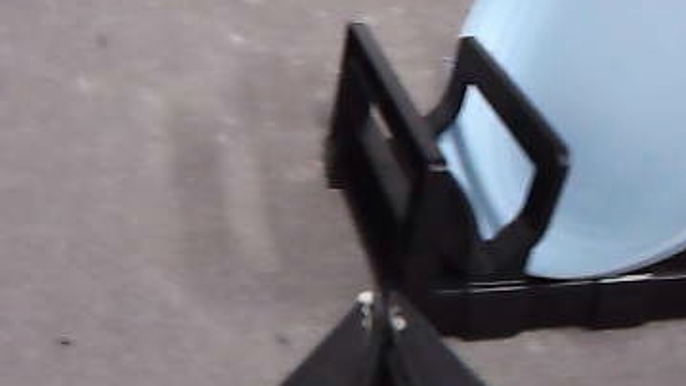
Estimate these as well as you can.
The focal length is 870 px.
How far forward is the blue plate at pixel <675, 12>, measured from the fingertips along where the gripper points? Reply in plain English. Approx. 9.5 inches.
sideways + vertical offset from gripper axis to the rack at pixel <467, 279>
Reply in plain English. It's 1.3 inches to the right and 3.5 inches down in the gripper's frame.
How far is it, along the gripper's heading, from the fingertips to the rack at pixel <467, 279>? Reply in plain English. Approx. 6.8 inches.
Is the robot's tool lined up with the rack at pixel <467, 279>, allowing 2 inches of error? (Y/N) N
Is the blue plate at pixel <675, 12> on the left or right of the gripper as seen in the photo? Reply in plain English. That's right.
